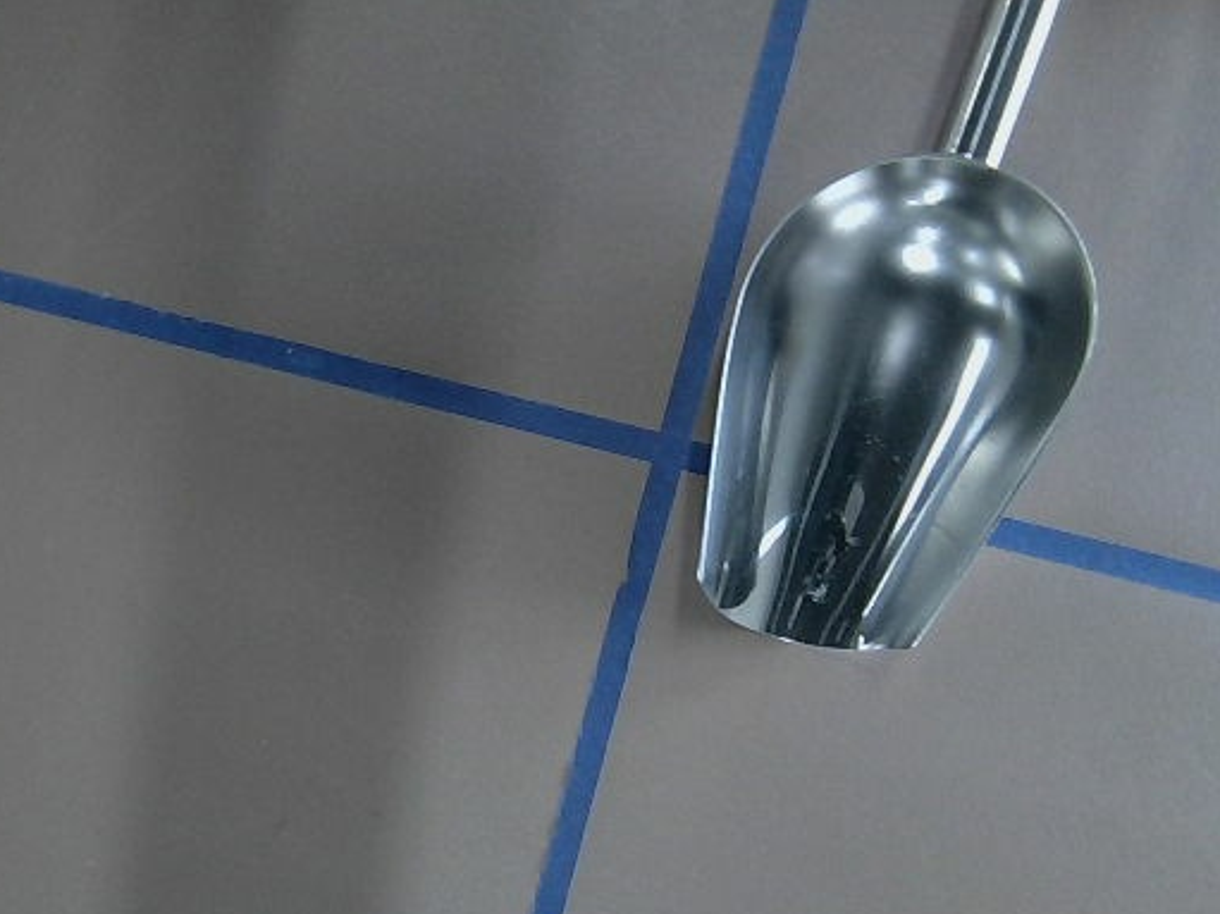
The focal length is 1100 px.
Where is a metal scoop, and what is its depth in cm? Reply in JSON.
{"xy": [913, 332], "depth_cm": 30.9}
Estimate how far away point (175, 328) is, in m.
0.356
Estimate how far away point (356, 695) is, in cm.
36.1
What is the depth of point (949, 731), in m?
0.353
